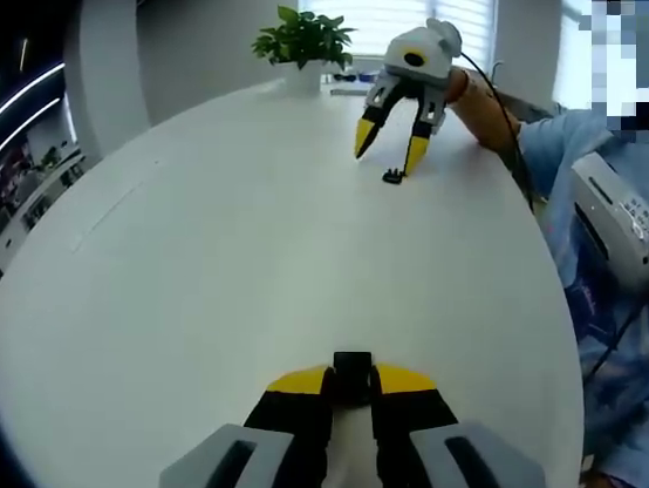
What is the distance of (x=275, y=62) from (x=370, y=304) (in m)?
0.946

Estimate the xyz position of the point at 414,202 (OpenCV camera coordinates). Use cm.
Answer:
(8.5, -4.0, 22.4)

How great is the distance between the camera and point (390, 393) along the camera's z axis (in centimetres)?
8.0

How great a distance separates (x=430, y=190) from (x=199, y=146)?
41.3 centimetres

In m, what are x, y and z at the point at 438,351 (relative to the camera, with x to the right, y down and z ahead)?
(0.063, 0.060, 0.119)

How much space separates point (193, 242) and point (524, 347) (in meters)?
0.267

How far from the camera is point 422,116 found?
0.778ft

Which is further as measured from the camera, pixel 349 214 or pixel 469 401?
pixel 349 214

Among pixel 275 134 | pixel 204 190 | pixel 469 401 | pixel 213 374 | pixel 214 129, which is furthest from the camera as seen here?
pixel 214 129

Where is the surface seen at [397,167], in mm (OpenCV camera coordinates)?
(87, -93, 281)

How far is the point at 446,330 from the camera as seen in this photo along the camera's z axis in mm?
128

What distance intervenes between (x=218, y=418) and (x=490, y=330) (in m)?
0.166

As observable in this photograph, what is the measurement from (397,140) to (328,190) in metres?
0.188

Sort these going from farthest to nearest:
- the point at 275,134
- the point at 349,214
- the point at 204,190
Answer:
the point at 275,134, the point at 204,190, the point at 349,214

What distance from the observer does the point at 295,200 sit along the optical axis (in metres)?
0.235

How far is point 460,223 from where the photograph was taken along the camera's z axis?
199mm

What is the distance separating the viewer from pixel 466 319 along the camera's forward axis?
0.131 meters

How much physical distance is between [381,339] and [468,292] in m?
0.070

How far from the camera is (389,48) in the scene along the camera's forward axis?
0.203 m

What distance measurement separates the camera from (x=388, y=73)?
244mm

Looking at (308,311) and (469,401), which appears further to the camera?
(308,311)

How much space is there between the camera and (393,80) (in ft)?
0.804

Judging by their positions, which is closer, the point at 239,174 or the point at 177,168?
the point at 239,174
